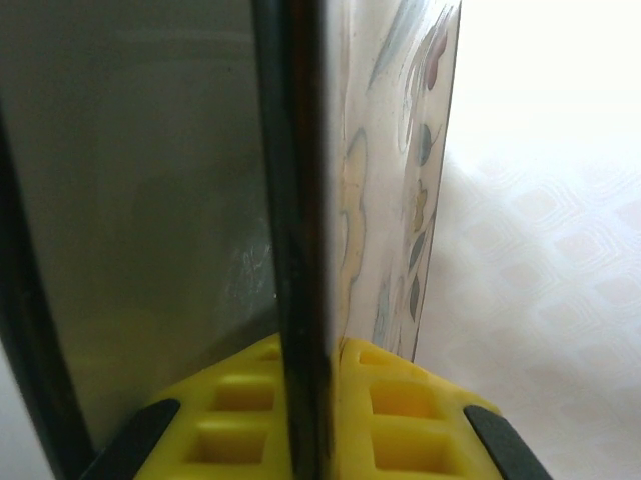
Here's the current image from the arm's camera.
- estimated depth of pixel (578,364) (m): 0.338
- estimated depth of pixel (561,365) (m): 0.344
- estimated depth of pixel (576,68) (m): 0.269
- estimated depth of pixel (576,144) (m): 0.284
